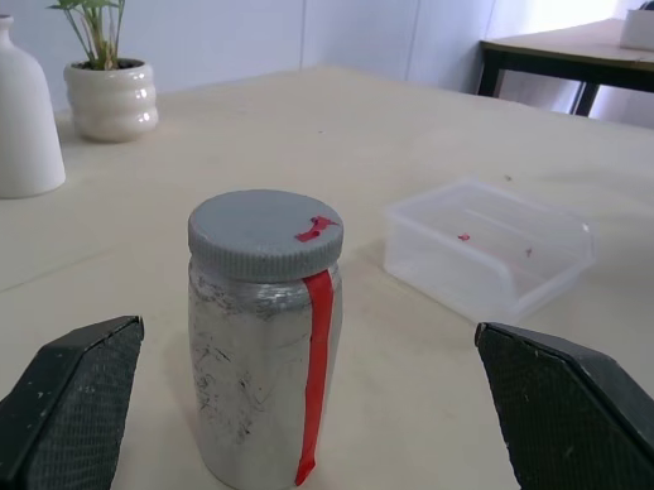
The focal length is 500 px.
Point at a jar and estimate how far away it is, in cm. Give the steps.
Location: (263, 355)
Opposite edges: (190, 341), (337, 341)
Span in pixels = 337 - 190 = 147 px
Real span ≈ 5.0 cm
Distance from the camera = focal length * real span / span in pixels = 500 * 5.0 / 147 = 17.0 cm
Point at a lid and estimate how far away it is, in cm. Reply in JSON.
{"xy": [265, 231], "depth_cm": 14.9}
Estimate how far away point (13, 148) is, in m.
0.412
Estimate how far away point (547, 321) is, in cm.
29.0
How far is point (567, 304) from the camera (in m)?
0.305
